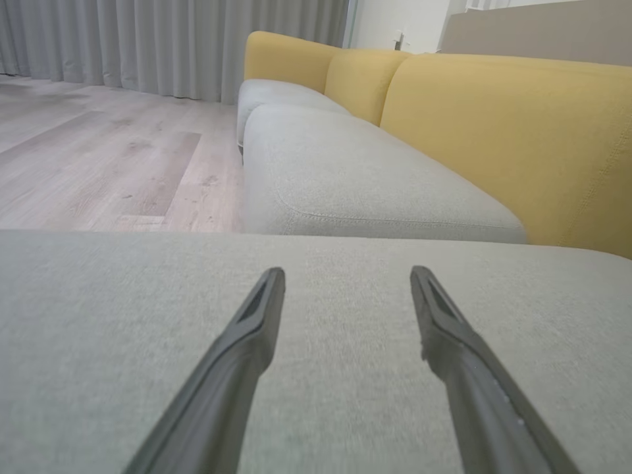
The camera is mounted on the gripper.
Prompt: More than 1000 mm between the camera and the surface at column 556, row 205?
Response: No

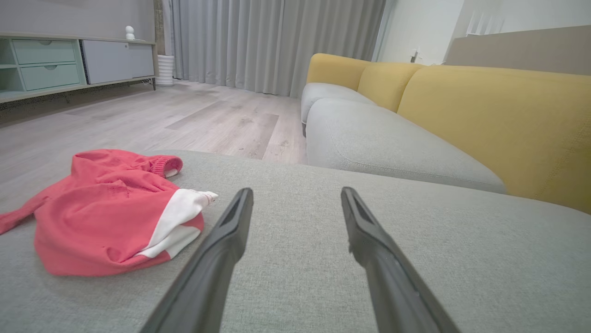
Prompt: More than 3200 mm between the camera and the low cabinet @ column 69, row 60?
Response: No

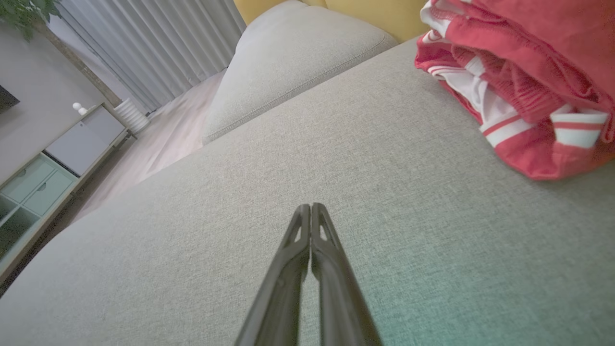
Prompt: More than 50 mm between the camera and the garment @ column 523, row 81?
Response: Yes

